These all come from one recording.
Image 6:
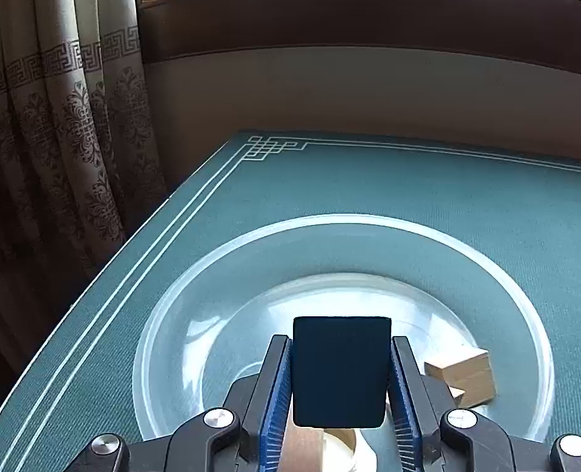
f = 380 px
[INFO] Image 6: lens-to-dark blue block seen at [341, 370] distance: 10.8 cm
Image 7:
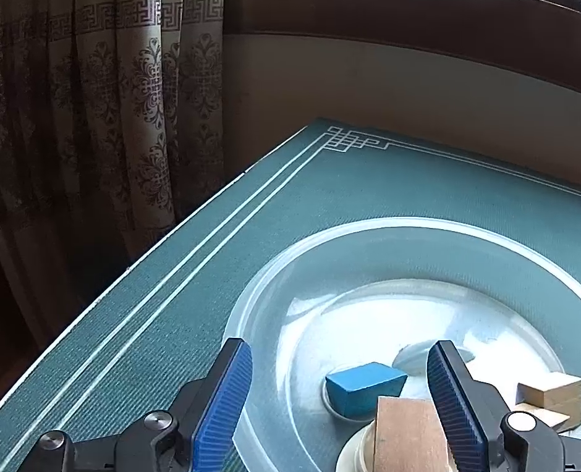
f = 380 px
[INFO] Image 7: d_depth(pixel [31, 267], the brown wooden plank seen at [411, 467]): 65.6 cm
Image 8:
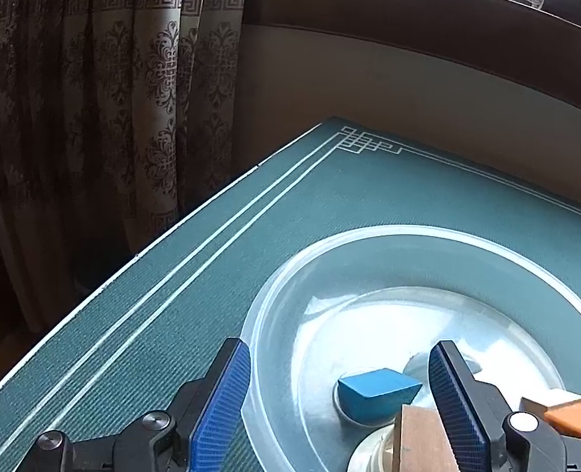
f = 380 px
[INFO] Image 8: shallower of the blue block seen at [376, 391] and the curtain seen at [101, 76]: the blue block
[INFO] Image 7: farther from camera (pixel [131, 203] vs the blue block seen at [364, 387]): pixel [131, 203]
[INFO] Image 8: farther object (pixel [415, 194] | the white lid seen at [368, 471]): pixel [415, 194]
